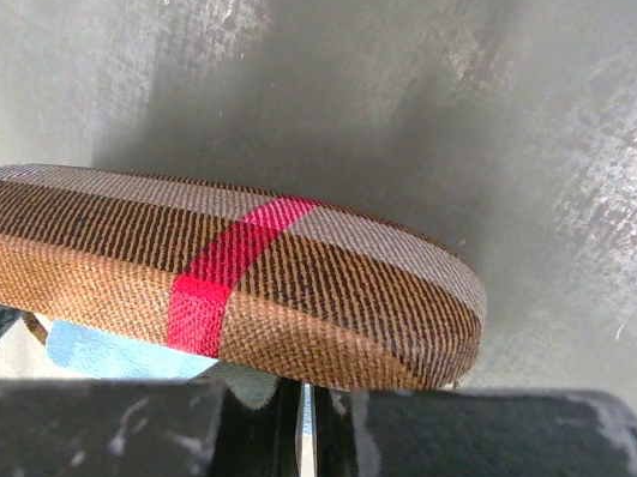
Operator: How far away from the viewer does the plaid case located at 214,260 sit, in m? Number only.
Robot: 0.083
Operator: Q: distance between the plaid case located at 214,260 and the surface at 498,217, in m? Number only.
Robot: 0.077
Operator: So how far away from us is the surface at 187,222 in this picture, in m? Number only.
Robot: 0.092
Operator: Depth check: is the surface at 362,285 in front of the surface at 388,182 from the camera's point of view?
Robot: Yes.
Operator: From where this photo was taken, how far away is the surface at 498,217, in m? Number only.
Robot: 0.123
